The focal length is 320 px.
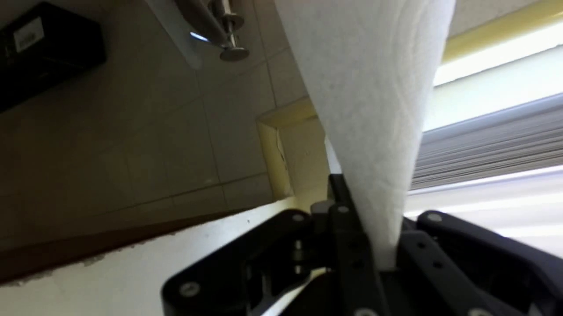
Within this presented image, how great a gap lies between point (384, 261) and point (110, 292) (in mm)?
160

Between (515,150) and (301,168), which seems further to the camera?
(301,168)

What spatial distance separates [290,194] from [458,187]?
6.19 inches

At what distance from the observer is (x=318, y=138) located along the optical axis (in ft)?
1.027

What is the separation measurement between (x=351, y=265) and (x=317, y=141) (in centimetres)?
23.2

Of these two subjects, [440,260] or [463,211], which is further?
[463,211]

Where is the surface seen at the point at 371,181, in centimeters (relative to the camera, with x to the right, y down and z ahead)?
(3.0, 0.8, 11.1)

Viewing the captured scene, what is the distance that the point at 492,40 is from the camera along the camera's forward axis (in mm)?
210

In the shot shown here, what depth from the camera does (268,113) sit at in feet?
1.082

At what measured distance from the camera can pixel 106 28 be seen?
0.524 m

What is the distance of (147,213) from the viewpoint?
0.495 meters

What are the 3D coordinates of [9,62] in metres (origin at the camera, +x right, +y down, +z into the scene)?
(-0.424, -0.150, 0.500)

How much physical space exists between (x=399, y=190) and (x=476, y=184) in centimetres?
14.1

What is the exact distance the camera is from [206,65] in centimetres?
38.5

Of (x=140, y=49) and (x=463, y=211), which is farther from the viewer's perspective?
(x=140, y=49)

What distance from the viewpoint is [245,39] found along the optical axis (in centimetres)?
34.1

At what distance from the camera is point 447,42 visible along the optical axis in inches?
8.61

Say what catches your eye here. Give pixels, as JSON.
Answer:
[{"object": "sheet", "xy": [369, 88]}]
